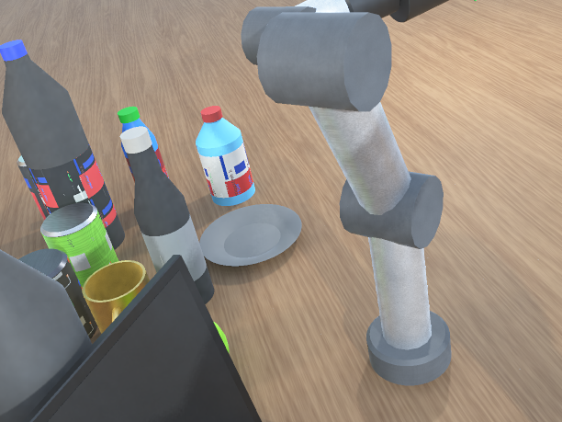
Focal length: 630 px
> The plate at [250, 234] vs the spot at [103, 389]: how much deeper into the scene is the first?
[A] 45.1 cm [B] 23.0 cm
[A] 45.1 cm
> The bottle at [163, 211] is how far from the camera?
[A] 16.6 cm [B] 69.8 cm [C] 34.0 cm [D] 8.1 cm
[B] 69.8 cm
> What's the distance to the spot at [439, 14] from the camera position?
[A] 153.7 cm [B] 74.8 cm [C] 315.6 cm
[A] 153.7 cm
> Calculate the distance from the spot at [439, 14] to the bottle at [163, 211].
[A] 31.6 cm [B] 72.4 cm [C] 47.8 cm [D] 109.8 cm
[D] 109.8 cm
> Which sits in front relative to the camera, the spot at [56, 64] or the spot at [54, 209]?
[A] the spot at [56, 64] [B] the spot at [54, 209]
[B] the spot at [54, 209]
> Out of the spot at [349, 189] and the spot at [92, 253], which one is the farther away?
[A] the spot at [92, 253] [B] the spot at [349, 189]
[A] the spot at [92, 253]
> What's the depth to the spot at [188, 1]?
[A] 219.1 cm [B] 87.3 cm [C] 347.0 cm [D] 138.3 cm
[A] 219.1 cm
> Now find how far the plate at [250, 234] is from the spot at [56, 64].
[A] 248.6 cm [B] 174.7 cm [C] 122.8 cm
[C] 122.8 cm
